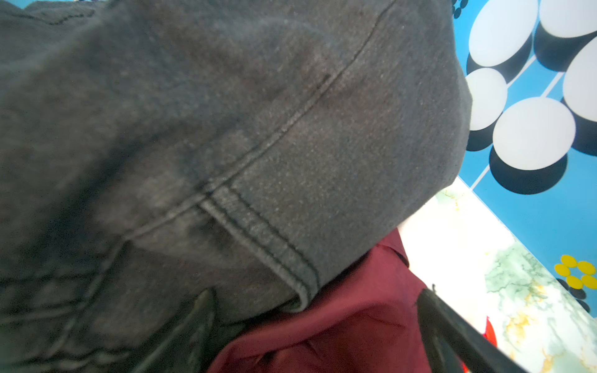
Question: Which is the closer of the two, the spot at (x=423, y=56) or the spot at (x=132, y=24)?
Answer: The spot at (x=132, y=24).

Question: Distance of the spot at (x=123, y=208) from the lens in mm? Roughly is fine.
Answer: 66 millimeters from the camera.

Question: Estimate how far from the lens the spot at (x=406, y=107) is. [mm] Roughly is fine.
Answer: Estimated at 96 millimeters.

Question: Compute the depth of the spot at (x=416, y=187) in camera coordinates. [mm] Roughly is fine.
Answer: It's 117 millimeters away.

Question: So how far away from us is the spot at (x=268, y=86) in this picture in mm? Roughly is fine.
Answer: About 74 millimeters.

